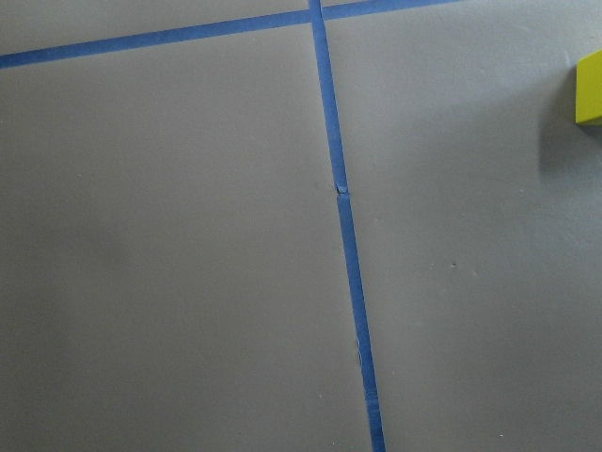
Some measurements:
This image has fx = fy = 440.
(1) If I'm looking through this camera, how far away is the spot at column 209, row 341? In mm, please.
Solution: 339 mm.
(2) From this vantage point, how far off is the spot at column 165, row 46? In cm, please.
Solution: Roughly 33 cm from the viewpoint.
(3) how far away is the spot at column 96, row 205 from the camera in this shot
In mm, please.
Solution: Depth: 334 mm.
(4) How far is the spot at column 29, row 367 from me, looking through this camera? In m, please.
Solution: Around 0.34 m.
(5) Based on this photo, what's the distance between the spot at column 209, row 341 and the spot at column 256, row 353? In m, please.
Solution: ~0.04 m
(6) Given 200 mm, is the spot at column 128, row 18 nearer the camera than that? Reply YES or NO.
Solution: NO
